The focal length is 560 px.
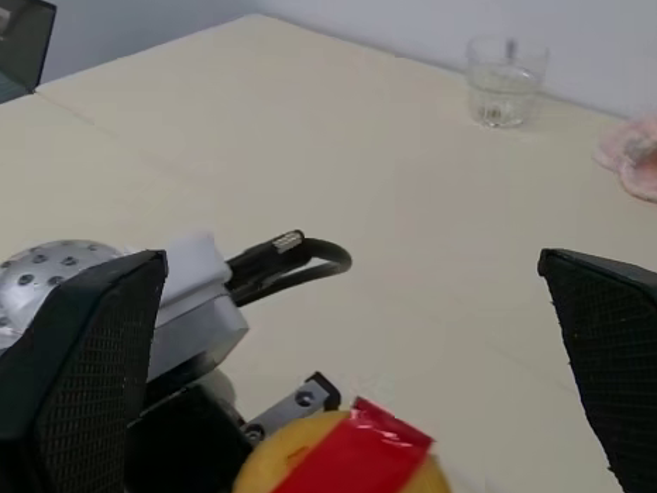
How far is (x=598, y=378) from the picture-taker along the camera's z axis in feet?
0.29

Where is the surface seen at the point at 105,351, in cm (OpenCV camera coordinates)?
(-3.0, 1.4, 7.4)

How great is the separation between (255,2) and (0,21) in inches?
16.67

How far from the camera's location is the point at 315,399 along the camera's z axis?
181 mm

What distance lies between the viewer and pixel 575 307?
0.10 metres

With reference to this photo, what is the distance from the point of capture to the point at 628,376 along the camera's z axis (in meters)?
0.08

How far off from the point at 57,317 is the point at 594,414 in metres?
0.08

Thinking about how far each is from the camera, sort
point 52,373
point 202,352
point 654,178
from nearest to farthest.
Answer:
point 52,373 → point 202,352 → point 654,178

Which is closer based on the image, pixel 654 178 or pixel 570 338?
pixel 570 338

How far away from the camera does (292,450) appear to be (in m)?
0.11

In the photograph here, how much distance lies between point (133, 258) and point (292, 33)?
770 millimetres

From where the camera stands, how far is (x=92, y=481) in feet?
0.23

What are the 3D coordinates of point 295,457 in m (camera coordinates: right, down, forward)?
(-0.006, 0.041, 0.109)

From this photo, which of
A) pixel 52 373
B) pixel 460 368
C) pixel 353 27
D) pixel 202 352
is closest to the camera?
pixel 52 373

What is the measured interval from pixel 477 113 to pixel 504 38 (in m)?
0.09

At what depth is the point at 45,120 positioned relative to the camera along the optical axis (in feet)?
1.97

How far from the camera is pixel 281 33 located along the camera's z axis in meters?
0.80

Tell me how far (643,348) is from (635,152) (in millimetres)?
492

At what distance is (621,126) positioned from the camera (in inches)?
22.54

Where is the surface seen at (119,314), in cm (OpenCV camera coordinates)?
(-3.0, 1.0, 7.9)

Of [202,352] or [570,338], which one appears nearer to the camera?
[570,338]

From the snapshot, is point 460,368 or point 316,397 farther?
point 460,368

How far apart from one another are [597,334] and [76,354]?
0.07 m
